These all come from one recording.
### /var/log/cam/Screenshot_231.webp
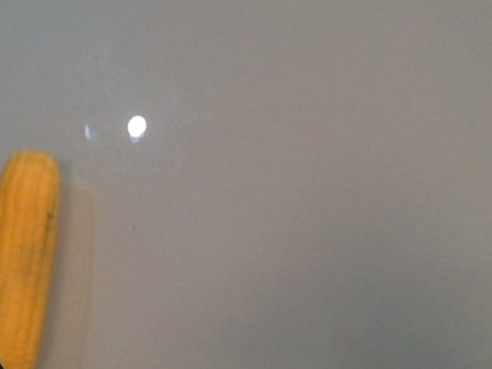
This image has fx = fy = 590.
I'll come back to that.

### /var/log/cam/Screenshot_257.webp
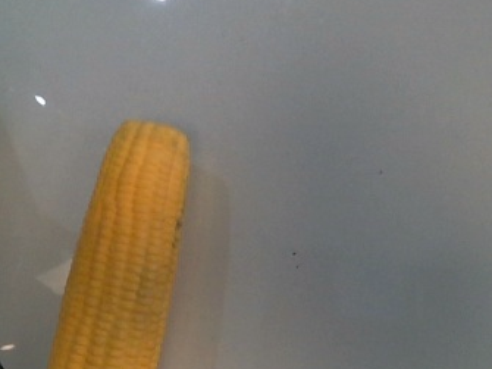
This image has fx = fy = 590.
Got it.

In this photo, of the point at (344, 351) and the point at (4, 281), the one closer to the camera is the point at (344, 351).
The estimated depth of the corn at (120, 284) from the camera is 247 millimeters.
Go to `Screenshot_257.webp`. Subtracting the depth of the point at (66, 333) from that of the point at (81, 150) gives 73 millimeters.
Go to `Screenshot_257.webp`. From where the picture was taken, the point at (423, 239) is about 275 millimeters away.
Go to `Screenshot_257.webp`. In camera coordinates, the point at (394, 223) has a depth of 280 millimeters.
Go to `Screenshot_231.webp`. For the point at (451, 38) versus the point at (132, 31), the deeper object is the point at (132, 31).
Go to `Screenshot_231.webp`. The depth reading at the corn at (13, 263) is 364 millimeters.
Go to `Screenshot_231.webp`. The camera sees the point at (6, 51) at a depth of 502 millimeters.
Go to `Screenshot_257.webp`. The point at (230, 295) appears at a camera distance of 286 millimeters.
